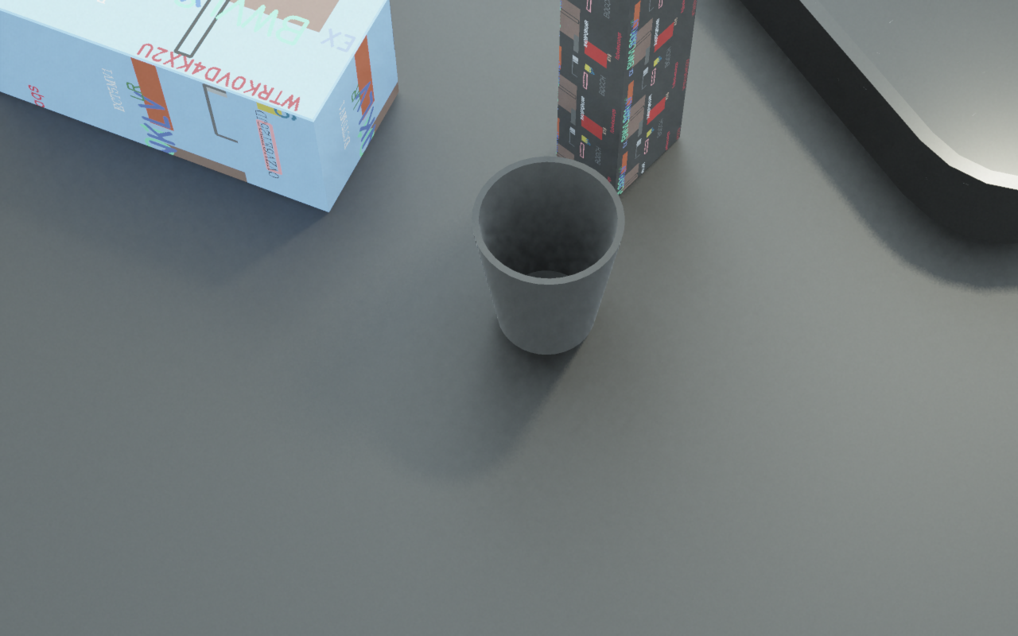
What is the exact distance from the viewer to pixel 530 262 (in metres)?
0.827

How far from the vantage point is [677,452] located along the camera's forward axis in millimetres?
791

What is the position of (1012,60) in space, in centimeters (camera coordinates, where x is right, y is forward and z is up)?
(25.2, 89.5, 12.8)

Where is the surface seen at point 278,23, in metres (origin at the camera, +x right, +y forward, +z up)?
(-0.105, 0.820, 0.135)

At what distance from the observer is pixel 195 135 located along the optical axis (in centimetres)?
84.7

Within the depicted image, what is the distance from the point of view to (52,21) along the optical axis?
0.821 metres

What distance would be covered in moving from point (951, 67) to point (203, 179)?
14.70 inches

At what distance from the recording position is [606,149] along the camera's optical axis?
0.829m

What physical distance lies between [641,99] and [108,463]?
0.287 m

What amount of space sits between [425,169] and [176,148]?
0.397 ft

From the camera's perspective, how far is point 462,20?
91.4 cm

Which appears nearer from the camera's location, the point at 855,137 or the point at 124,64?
the point at 124,64

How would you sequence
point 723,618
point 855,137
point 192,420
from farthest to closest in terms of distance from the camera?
point 855,137 → point 192,420 → point 723,618

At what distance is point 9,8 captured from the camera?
2.707ft

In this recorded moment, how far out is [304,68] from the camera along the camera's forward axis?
80.6 cm

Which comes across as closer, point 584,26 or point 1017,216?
point 584,26

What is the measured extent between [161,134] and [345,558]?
0.766 feet
